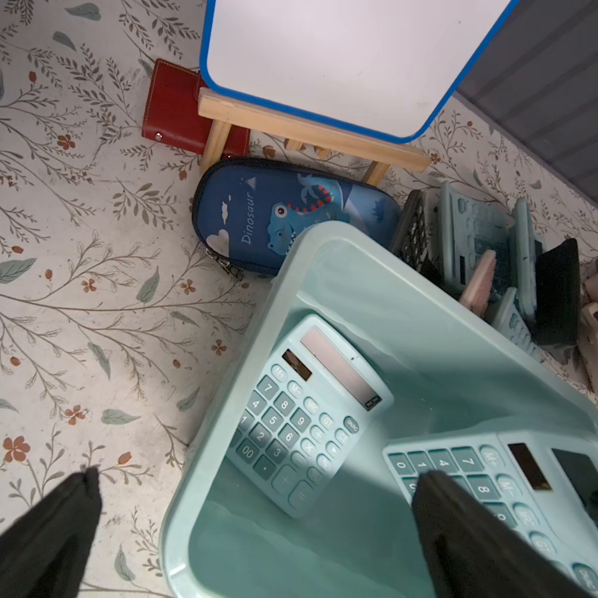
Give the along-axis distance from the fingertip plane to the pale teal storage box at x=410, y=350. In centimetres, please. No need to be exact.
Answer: 18 cm
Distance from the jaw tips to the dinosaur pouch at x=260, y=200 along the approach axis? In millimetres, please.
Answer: 266 mm
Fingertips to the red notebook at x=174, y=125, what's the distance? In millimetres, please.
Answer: 321 mm
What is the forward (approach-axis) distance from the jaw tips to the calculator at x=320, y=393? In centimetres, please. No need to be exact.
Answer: 18 cm
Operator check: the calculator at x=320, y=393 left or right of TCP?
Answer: right
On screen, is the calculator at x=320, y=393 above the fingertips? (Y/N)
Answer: Y
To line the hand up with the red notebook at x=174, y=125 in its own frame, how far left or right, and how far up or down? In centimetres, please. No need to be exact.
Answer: left: 8 cm, then up: 8 cm
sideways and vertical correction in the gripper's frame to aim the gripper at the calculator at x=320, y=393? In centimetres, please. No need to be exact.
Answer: right: 6 cm, then down: 13 cm
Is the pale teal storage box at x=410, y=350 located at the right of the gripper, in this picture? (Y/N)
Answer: Y
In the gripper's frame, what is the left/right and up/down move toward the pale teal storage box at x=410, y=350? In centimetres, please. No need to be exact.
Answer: right: 14 cm, then down: 8 cm
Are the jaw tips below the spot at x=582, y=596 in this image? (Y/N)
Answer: N
